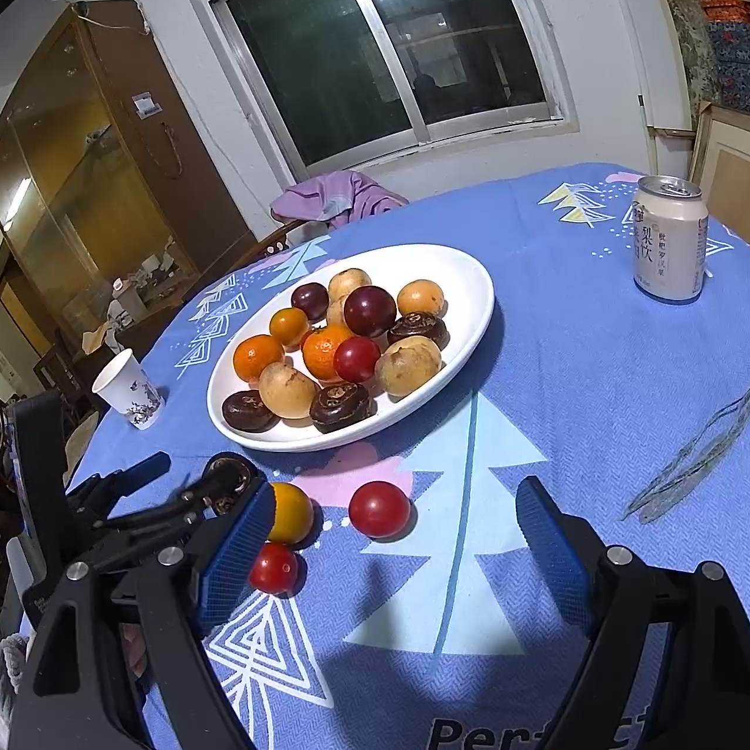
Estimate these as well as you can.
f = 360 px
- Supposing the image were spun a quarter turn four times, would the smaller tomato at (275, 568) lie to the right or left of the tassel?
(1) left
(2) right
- (1)
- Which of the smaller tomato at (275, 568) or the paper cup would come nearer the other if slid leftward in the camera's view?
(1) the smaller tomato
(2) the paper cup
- (1)
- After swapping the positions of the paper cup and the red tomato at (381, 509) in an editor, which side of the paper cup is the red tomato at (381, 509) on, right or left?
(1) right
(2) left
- (2)
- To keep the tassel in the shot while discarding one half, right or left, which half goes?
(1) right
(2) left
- (2)
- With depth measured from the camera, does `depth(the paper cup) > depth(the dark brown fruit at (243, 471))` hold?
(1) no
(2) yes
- (2)
